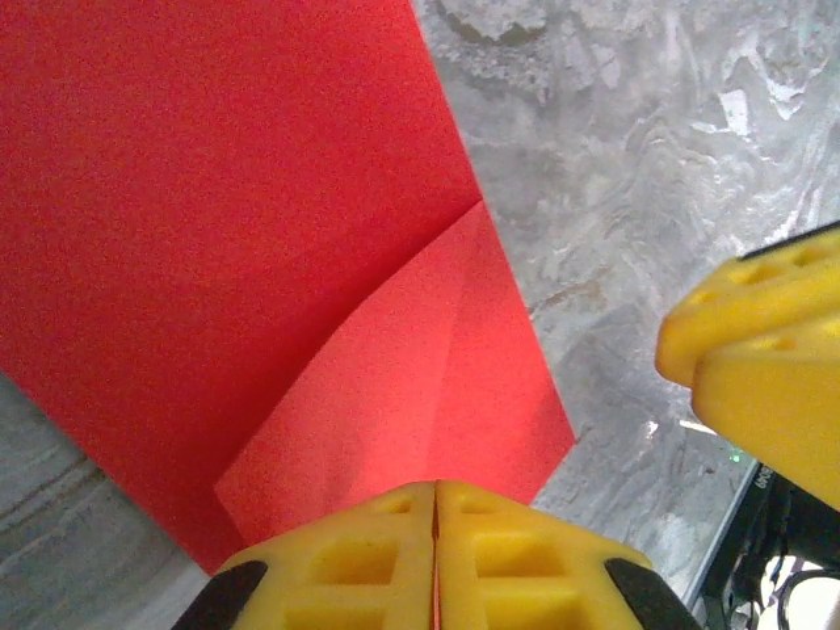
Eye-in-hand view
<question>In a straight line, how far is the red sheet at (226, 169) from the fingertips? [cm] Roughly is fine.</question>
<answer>7</answer>
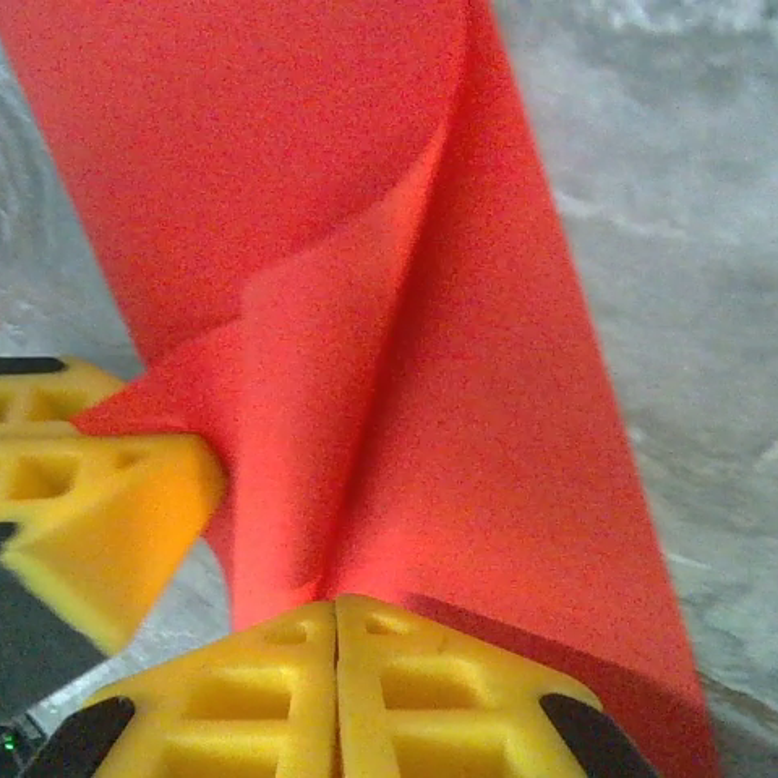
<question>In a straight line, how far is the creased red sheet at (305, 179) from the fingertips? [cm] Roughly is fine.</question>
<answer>7</answer>
